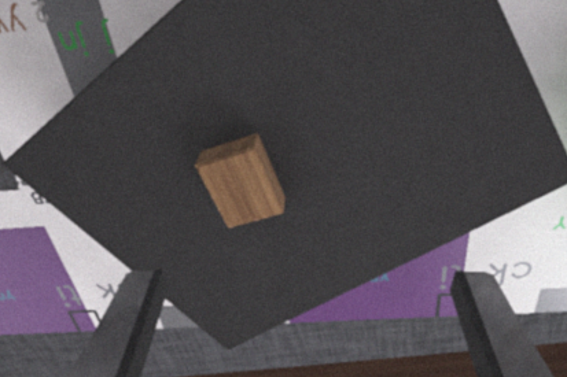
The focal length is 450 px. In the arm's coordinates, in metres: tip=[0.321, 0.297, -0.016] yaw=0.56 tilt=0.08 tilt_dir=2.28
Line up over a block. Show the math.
Block: pixel (242, 181)
Going straight down, the gripper lands at: (309, 168)
Offset right in the image ≈ -0.023 m
Offset up in the image ≈ 0.001 m
Image right, in the arm's axes = (cos(yaw), sin(yaw)) = (cos(0.56), sin(0.56)) = (0.847, 0.531)
Image up, in the arm's axes = (-sin(yaw), cos(yaw)) = (-0.531, 0.847)
Move = offset right × image right + offset up × image up = -0.023 × (0.847, 0.531) + 0.001 × (-0.531, 0.847) = (-0.020, -0.011) m
Target = tip + move = (0.321, 0.297) + (-0.020, -0.011) = (0.301, 0.286) m
Length of the move = √((-0.020)² + (-0.011)²) = 0.023 m
Lined up before moving (within 0.02 m)? 0.023 ≥ 0.02, so no
